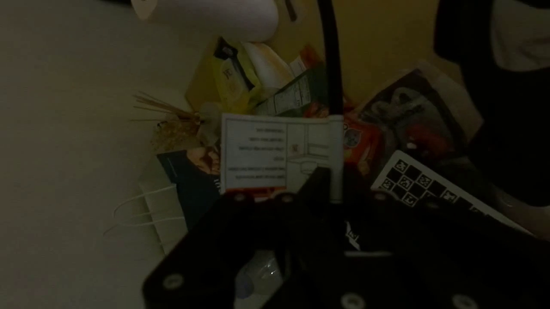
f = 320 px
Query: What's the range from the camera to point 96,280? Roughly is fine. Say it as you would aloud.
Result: Fifty-two centimetres.
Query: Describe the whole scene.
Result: This is a dim view from a camera above a dark gripper, with a black cable running down the middle. Beyond the gripper is a cluttered tan surface with colourful packages, a white printed card or box, a dried plant and a black-and-white patterned board. A plain pale grey area fills the left side.
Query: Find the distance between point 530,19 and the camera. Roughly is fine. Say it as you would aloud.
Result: Twenty-two centimetres.
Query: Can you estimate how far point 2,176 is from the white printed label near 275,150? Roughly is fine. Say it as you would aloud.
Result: Fifty-eight centimetres.
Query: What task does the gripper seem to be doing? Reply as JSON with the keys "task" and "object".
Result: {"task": "holding or picking up an item above a cluttered surface", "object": "white printed card or box"}
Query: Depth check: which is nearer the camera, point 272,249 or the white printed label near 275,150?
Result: Point 272,249.
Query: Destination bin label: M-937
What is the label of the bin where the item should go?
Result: The item should go in the bin labelled M-937.
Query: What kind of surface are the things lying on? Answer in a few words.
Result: A cluttered yellowish-tan surface
